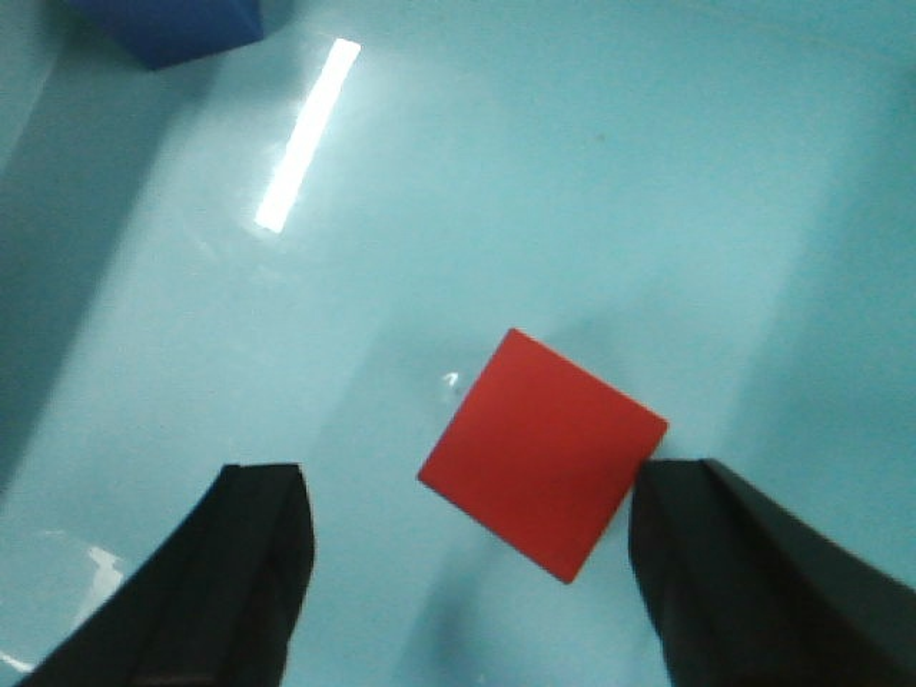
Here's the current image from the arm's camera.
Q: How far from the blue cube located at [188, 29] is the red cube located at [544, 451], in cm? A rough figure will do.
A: 15cm.
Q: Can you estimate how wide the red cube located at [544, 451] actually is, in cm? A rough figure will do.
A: 3cm.
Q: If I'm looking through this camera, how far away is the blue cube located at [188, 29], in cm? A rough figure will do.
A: 19cm.
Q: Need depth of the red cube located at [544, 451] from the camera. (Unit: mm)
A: 134mm.
